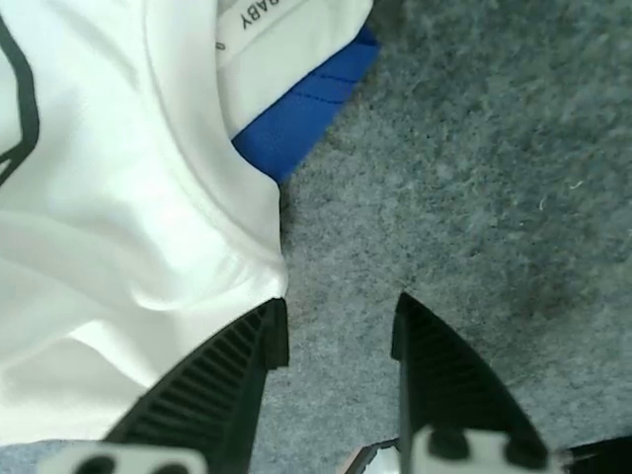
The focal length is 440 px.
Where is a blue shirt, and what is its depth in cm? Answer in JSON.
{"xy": [307, 113], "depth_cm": 13.2}
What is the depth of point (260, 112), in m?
0.131
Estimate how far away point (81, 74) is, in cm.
11.5
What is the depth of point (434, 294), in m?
0.193
